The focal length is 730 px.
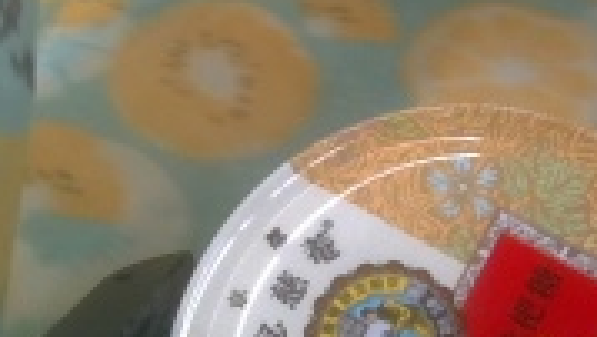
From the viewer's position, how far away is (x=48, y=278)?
14.7 centimetres

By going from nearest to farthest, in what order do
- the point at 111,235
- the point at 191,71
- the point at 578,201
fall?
the point at 578,201 → the point at 111,235 → the point at 191,71

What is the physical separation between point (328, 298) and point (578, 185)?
1.13 inches

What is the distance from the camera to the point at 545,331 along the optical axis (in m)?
0.070

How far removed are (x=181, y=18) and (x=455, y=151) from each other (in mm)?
119

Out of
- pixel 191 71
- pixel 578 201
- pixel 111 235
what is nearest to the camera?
pixel 578 201

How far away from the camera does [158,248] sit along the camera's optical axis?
5.93 inches

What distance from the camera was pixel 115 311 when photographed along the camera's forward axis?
0.262ft

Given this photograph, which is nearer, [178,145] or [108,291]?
[108,291]

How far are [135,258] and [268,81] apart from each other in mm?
51

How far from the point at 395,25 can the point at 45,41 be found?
8.2cm

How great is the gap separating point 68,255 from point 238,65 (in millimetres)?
58

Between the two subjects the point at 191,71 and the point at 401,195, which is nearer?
the point at 401,195

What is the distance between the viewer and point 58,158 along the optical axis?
0.161 meters

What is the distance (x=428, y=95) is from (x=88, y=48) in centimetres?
7.9

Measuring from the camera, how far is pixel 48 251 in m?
0.150

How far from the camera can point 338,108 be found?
169mm

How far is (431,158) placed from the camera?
76 millimetres

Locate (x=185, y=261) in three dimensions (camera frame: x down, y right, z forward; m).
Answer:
(0.012, -0.013, 0.090)

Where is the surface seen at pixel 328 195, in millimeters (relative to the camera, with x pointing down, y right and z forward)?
(3, 3, 76)

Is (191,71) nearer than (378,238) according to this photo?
No

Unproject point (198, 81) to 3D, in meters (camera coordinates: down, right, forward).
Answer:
(-0.019, -0.022, 0.172)

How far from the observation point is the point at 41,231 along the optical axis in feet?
0.500
